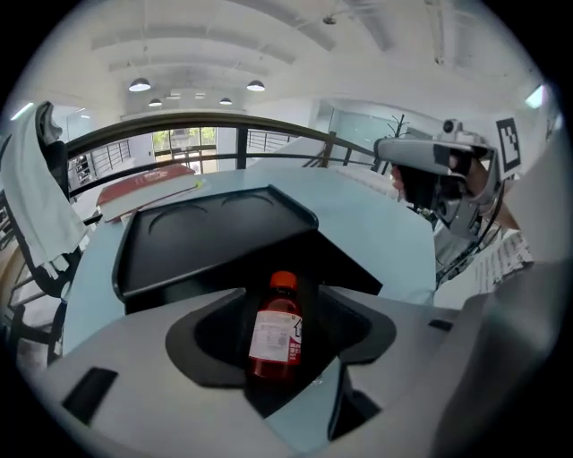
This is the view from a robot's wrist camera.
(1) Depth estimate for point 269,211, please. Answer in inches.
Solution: Estimated at 7.8 inches.
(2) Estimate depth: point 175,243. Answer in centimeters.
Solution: I'd estimate 12.0 centimeters.
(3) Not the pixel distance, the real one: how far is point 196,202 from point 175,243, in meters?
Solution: approx 0.090 meters
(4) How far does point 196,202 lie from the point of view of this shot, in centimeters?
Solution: 18.7 centimeters or so.
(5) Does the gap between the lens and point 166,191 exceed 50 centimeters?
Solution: no
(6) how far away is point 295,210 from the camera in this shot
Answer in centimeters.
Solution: 20.8 centimeters or so.
